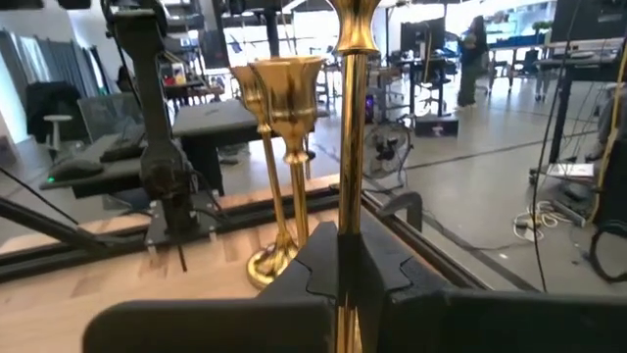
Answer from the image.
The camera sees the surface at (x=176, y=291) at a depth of 46.5cm.
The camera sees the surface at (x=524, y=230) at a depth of 206.6cm.
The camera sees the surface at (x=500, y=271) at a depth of 173.1cm.
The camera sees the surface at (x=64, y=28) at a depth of 423.5cm.
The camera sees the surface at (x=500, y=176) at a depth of 292.2cm.
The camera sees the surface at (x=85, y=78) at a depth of 447.0cm.
